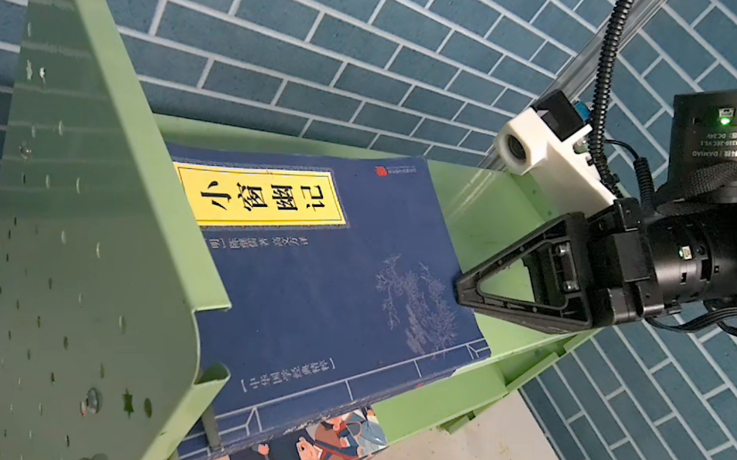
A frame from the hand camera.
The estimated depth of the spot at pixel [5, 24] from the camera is 420 mm.
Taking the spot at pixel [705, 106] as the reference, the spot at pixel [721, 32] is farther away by 437 mm.
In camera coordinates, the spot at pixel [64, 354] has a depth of 225 mm.
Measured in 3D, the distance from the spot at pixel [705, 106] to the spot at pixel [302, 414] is 265 mm.
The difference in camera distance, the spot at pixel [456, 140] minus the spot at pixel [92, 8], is 661 mm.
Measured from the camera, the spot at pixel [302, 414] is 215 mm away.
